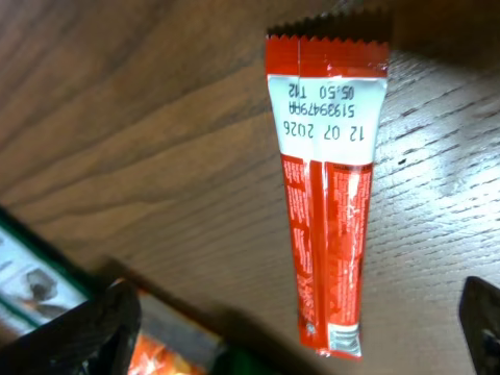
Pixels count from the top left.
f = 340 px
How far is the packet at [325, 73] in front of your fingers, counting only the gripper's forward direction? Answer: 21 millimeters.
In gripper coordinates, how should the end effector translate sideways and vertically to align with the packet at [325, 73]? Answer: 8 millimeters to the right, then 61 millimeters up.
